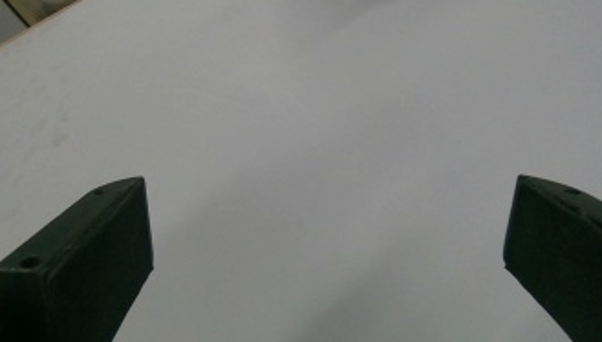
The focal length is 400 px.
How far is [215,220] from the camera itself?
0.19 metres

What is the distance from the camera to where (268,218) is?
0.608 feet

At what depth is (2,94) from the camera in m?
0.31

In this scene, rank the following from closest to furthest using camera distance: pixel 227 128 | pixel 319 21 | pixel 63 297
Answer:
pixel 63 297, pixel 227 128, pixel 319 21

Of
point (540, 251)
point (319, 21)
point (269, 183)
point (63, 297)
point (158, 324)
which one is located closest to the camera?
point (63, 297)

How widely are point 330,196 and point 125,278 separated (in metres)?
0.12

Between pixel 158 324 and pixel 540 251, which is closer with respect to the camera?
pixel 540 251

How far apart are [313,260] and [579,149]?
0.398 feet

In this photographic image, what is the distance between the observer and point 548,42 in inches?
8.23

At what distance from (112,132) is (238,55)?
0.10m

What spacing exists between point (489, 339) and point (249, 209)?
0.11 m

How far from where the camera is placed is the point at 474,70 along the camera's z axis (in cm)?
20.9

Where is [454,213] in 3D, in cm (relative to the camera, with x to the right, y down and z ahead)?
(6.3, 1.7, 16.7)

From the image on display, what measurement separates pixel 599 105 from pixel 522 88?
31mm

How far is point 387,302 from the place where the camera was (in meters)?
0.15

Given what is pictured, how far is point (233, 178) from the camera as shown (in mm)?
204

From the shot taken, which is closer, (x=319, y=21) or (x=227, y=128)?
(x=227, y=128)

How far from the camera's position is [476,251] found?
0.512ft

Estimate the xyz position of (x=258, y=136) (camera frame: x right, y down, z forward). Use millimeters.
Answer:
(-23, -19, 217)

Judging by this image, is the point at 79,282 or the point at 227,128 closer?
the point at 79,282

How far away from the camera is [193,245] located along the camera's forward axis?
186 mm

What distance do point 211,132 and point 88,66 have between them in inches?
5.76

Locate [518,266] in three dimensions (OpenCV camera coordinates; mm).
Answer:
(51, 22, 96)
